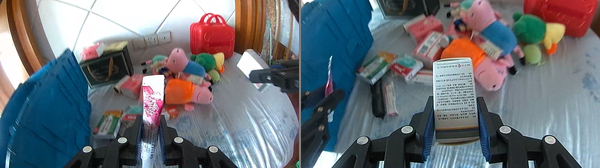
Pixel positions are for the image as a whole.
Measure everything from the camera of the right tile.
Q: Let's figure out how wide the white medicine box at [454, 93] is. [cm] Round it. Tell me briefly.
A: Approximately 3 centimetres.
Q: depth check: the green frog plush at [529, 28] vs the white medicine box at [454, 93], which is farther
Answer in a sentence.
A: The green frog plush is deeper.
